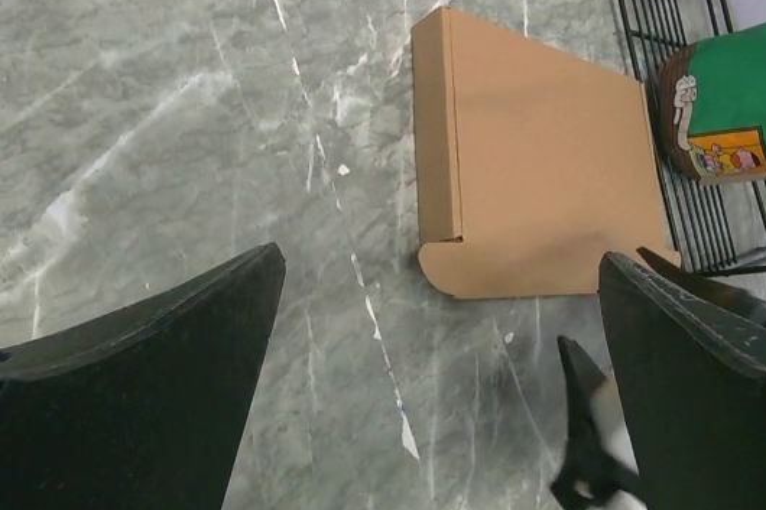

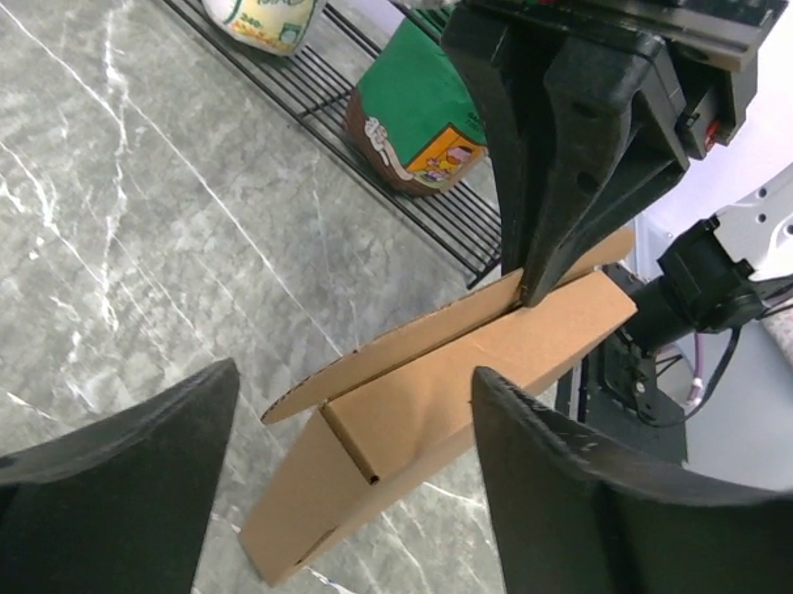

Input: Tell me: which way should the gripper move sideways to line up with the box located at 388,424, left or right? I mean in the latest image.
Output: Right
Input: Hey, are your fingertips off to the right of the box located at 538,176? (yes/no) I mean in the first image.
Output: No
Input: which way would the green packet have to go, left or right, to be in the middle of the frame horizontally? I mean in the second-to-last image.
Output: Left
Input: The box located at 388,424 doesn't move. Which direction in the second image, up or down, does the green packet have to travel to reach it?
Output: Down
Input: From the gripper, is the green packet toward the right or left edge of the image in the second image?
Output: Right
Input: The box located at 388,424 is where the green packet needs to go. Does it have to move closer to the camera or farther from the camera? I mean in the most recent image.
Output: Closer
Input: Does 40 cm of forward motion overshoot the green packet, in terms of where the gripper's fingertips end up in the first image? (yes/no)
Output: Yes
